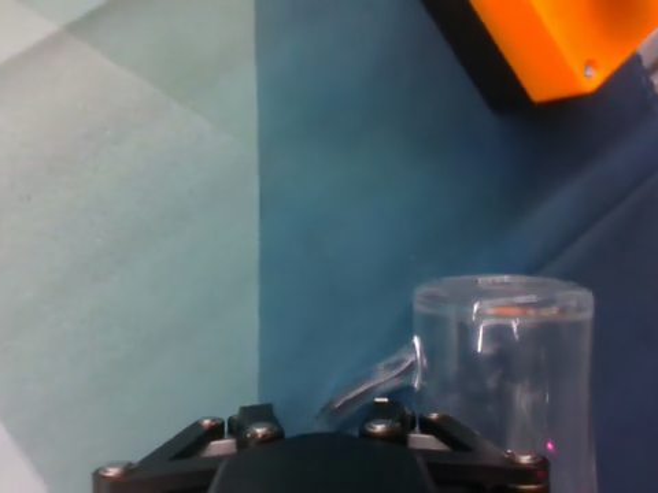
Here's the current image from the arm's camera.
point column 485, row 307 or point column 653, row 430 nearer camera ... Point column 485, row 307
point column 65, row 244 or point column 513, row 102 nearer camera ... Point column 65, row 244
point column 65, row 244 / point column 421, row 85 distance ... 17 centimetres
point column 470, row 323 depth from viewpoint ... 27 centimetres
